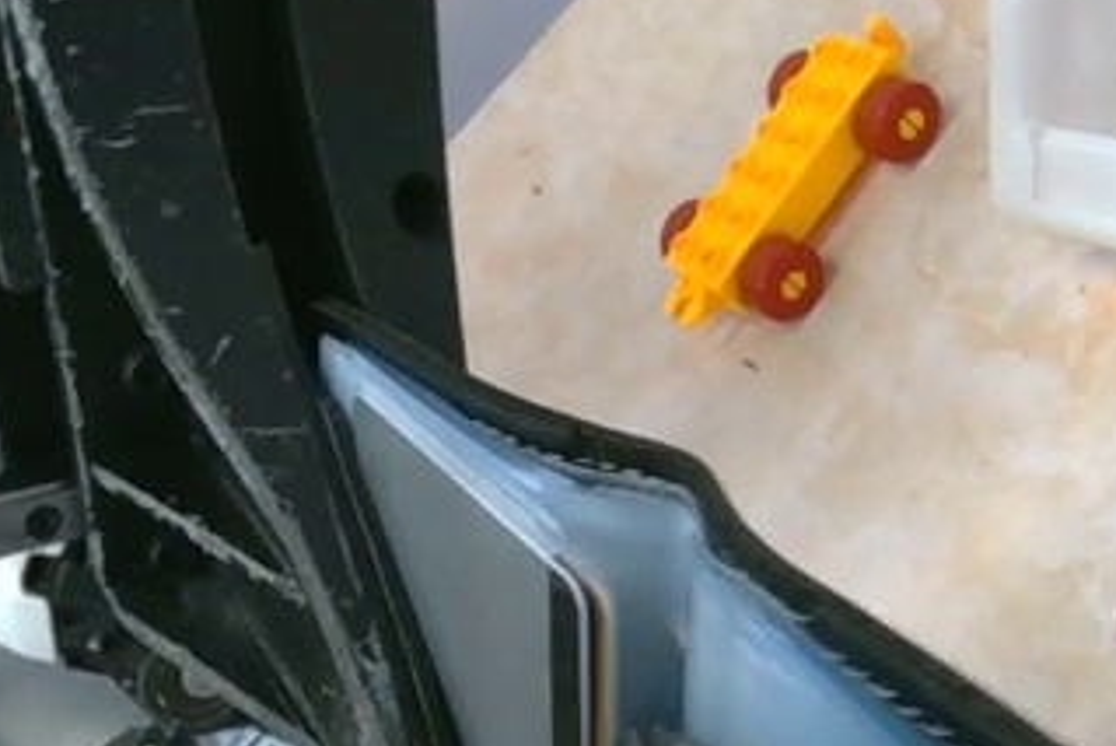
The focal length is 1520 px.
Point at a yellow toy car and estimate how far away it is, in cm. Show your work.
Pixel: (795, 169)
Edges: (697, 323), (903, 40)
Apparent span = √((903 − 697)² + (323 − 40)²) = 350 px
Actual span ≈ 11.3 cm
Distance from the camera = focal length × actual span ÷ apparent span = 1520 × 11.3 ÷ 350 = 49.1 cm
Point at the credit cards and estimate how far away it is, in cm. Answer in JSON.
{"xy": [502, 712], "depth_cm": 16.3}
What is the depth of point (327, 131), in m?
0.192
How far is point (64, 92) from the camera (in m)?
0.179
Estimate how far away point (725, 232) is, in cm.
51.1
